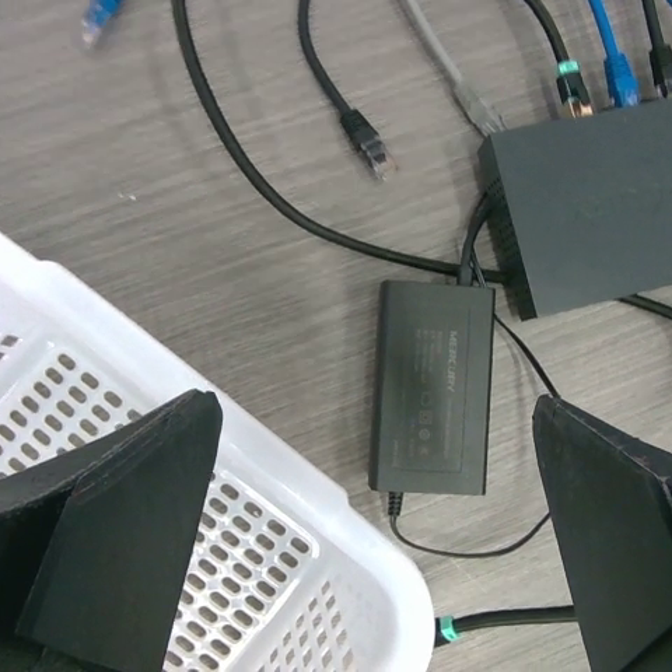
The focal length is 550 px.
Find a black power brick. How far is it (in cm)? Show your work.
Position in the image: (434, 332)
Opposite edges: (426, 492), (437, 285)
Size in the image = sqrt((437 - 426)^2 + (492 - 285)^2) = 207 px
True size ≈ 10.2 cm
Depth = focal length * true size / size in the image = 550 * 10.2 / 207 = 27.1 cm
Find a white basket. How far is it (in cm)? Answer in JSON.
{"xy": [294, 587], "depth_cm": 29.8}
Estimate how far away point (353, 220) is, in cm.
31.2
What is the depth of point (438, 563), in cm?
30.4
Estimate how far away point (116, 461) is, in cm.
9.5
